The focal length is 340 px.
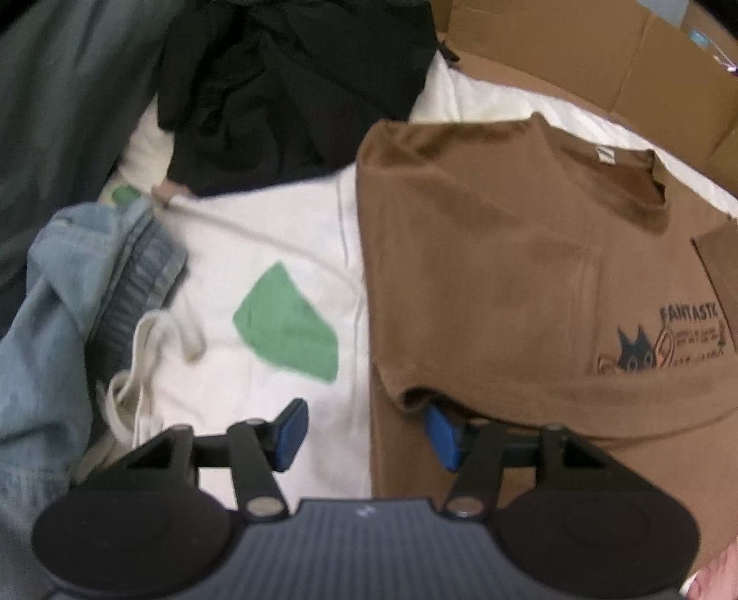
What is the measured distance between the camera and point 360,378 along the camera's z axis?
0.614 feet

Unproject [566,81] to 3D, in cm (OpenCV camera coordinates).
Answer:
(30.2, -34.5, 35.6)

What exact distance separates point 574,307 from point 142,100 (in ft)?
1.29

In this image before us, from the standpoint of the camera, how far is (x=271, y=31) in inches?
8.29

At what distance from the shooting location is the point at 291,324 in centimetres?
19.3

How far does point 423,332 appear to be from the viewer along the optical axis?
176 mm

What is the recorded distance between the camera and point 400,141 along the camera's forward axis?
0.21 meters

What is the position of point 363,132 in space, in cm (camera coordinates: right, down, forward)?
(0.0, -13.4, 23.2)

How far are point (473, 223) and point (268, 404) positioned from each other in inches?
6.44

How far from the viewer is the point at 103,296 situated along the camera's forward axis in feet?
0.51

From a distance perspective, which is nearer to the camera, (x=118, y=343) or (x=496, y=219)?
(x=118, y=343)

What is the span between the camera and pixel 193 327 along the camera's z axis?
188 millimetres

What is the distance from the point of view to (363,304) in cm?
20.0

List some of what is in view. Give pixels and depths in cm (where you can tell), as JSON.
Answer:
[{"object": "white drawstring", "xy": [139, 369]}, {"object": "black garment", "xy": [286, 93], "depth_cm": 21.7}, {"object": "white sheet", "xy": [258, 240], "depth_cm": 20.8}, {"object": "brown T-shirt", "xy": [508, 259], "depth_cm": 20.1}]

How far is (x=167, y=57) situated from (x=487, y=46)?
1.463 feet

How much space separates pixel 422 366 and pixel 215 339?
0.385 ft

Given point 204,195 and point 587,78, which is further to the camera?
point 587,78

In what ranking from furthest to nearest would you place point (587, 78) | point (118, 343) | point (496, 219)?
point (587, 78), point (496, 219), point (118, 343)
